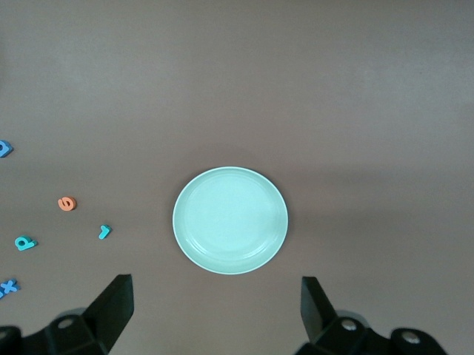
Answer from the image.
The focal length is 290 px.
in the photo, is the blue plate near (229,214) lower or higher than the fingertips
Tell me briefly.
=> The blue plate near (229,214) is higher in the photo.
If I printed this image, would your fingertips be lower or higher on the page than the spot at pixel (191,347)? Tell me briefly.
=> The fingertips are higher in the image.
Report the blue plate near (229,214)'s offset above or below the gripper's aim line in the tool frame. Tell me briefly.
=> Go 1.7 inches down.
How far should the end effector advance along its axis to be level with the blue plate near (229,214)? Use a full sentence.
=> Along the tool axis, the blue plate sits beyond the tool tip by 13.6 inches.
